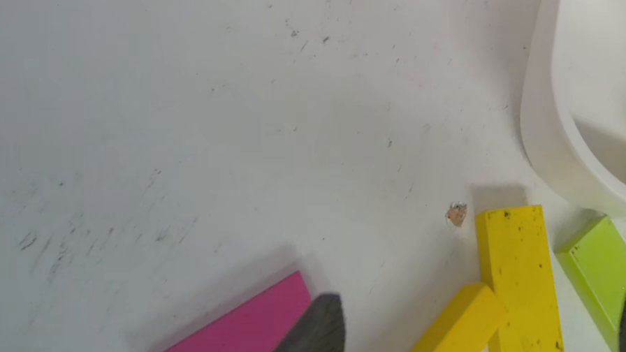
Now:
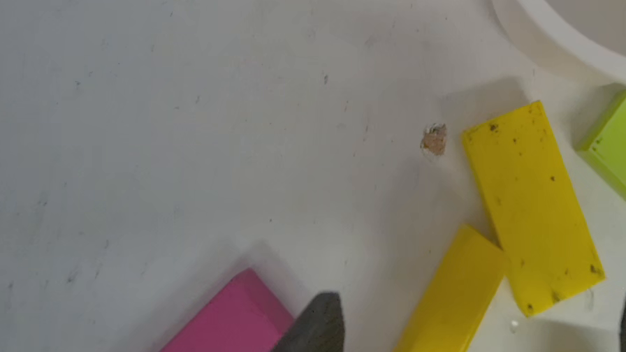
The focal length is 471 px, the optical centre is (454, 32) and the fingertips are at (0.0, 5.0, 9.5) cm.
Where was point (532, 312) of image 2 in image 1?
out of view
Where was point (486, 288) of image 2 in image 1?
[487, 329]
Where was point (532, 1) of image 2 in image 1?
[570, 127]
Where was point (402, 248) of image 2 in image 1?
[416, 289]
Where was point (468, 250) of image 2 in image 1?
[480, 296]
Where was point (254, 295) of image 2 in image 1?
[297, 293]
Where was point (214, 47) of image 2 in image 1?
[316, 95]
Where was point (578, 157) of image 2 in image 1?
[556, 258]
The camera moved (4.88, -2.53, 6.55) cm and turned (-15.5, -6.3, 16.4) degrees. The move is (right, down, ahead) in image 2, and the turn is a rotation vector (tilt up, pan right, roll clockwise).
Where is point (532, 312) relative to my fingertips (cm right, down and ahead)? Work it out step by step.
In image 1: out of view, so can't triangulate
Estimated depth ≈ 15.7 cm
Right of the camera ≈ 2.5 cm
Down from the camera ≈ 8.7 cm
From the fingertips = (right, down, depth) - fingertips = (2.5, 8.7, 15.7) - (0.0, 5.0, 9.5) = (2.5, 3.7, 6.2) cm
Between the fingers? no
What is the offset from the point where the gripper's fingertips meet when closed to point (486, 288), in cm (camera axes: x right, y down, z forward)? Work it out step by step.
In image 1: (487, 329)
Lens distortion: small
Without the rotation = (487, 329) rotated by (15.5, 6.3, -16.4) degrees = (591, 154)
Parallax in y = 154 - 288 = -134 px
Pixels from centre = 154 - 32 = 122 px
Depth = (focal length * move down - pixels from centre * move ahead) / parallax = (471 * (-2.53) - 122 * 6.55) / (-134) = (-1191.63 - 799.1) / (-134) = -1990.73 / (-134) = 14.9 cm
Right of the camera ≈ 1.0 cm
Down from the camera ≈ 7.6 cm
From the fingertips = (right, down, depth) - fingertips = (1.0, 7.6, 14.9) - (0.0, 5.0, 9.5) = (1.0, 2.6, 5.4) cm
Between the fingers? no
